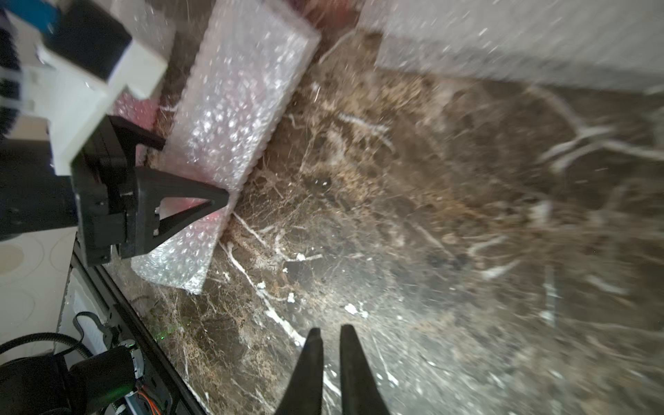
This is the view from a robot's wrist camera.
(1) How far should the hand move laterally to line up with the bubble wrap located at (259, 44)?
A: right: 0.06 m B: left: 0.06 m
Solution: B
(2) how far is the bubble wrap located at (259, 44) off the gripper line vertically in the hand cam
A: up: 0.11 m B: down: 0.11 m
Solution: A
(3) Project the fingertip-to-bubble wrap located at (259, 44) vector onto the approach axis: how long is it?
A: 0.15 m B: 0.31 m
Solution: A
